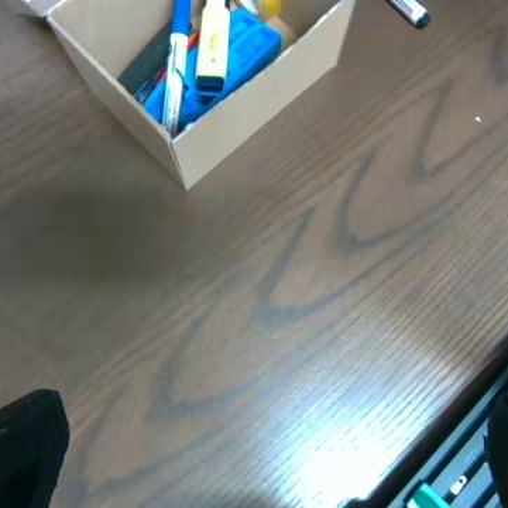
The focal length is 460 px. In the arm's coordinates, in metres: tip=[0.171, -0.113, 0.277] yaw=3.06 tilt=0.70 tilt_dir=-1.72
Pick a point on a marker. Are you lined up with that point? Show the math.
Marker: pixel (177, 61)
Spot straight below the gripper: (252, 380)
Offset right in the image ~ -0.069 m
Offset up in the image ~ 0.261 m
Image right, in the arm's axes = (cos(yaw), sin(yaw)) = (cos(3.06), sin(3.06)) = (-0.997, 0.082)
Image up, in the arm's axes = (-sin(yaw), cos(yaw)) = (-0.082, -0.997)
Move = offset right * image right + offset up * image up = -0.069 * (-0.997, 0.082) + 0.261 * (-0.082, -0.997) = (0.047, -0.266) m
Goal = tip + move = (0.171, -0.113) + (0.047, -0.266) = (0.218, -0.379) m
Distance to move = sqrt(0.047**2 + (-0.266)**2) = 0.270 m
Lined up (within 0.02 m)? 0.270 >= 0.02, so no
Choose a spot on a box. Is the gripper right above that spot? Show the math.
Box: pixel (105, 28)
Spot straight below the gripper: (252, 380)
Offset right in the image ~ -0.126 m
Offset up in the image ~ 0.281 m
Image right, in the arm's axes = (cos(yaw), sin(yaw)) = (cos(3.06), sin(3.06)) = (-0.997, 0.082)
Image up, in the arm's axes = (-sin(yaw), cos(yaw)) = (-0.082, -0.997)
Move = offset right * image right + offset up * image up = -0.126 * (-0.997, 0.082) + 0.281 * (-0.082, -0.997) = (0.103, -0.290) m
Goal = tip + move = (0.171, -0.113) + (0.103, -0.290) = (0.274, -0.403) m
Distance to move = sqrt(0.103**2 + (-0.290)**2) = 0.308 m
Lined up (within 0.02 m)? 0.308 >= 0.02, so no
